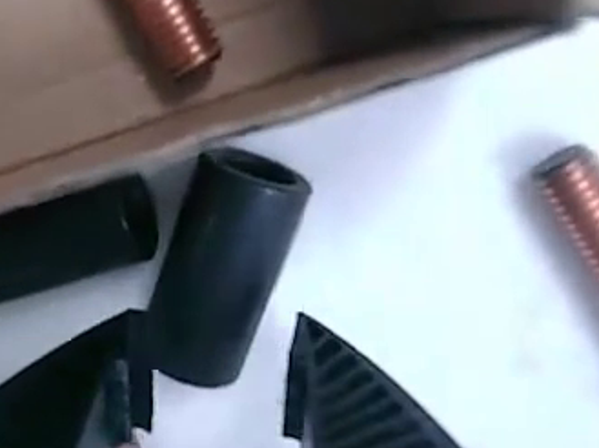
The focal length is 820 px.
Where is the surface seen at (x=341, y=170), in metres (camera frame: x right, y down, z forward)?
(0.007, -0.009, 0.134)

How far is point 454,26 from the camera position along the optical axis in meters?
0.113

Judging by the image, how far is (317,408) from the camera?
0.110 m

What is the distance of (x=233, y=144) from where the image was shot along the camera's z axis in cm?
13.4

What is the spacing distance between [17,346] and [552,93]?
0.100 meters

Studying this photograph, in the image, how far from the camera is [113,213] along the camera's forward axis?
12.2 cm

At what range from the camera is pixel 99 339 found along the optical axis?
0.124 meters

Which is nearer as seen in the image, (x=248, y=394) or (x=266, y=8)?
(x=266, y=8)

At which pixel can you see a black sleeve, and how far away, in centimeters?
(224, 266), 12.4 centimeters

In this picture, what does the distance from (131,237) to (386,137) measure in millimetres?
43

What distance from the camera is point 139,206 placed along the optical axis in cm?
12.7

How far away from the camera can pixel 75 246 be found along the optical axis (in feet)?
0.406

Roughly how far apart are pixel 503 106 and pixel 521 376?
0.147 feet

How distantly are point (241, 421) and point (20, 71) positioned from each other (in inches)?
2.82

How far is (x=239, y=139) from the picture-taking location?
0.437 ft

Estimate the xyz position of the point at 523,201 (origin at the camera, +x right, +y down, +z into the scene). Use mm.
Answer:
(35, -4, 133)

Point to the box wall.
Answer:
(150, 155)

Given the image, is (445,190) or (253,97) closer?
(253,97)
